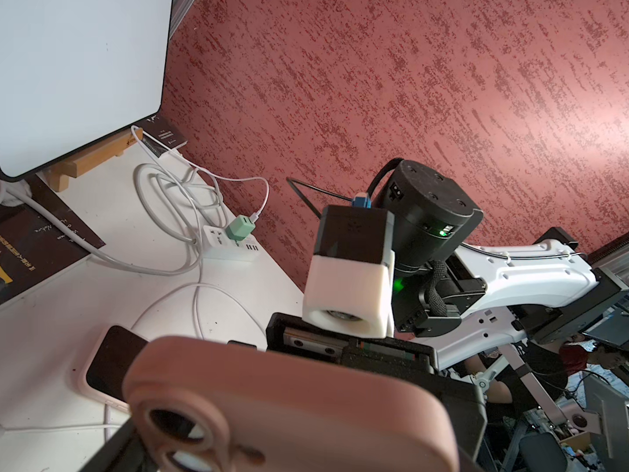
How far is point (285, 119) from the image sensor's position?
0.702 metres

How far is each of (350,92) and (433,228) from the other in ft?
1.795

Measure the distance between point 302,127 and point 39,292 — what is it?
1.900ft

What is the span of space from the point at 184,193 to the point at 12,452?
0.451m

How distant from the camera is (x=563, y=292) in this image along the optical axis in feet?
1.232

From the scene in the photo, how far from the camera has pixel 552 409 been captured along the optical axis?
2.391ft

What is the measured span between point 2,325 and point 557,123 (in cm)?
92.0

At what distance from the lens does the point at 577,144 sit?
673 mm

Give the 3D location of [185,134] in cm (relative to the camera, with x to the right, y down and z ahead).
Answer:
(-33.5, -24.4, 73.4)

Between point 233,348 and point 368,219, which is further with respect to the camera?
point 368,219

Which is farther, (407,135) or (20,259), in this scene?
(407,135)

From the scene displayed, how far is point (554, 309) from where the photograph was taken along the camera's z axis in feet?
1.336

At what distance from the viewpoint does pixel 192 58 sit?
0.674 metres

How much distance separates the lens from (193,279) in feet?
1.553

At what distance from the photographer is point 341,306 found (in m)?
0.118

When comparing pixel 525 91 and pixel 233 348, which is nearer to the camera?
pixel 233 348

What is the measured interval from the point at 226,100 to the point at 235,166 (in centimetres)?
14.5

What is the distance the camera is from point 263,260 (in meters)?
0.699

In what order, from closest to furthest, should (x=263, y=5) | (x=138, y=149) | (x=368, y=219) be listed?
(x=368, y=219) < (x=138, y=149) < (x=263, y=5)

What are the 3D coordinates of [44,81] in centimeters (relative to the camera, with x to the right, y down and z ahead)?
(-27.6, -14.8, 27.2)

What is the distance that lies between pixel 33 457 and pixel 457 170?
2.604 feet

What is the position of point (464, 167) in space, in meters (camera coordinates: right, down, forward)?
(0.322, -0.140, 0.704)

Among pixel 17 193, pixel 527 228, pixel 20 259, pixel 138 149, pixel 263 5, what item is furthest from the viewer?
pixel 527 228
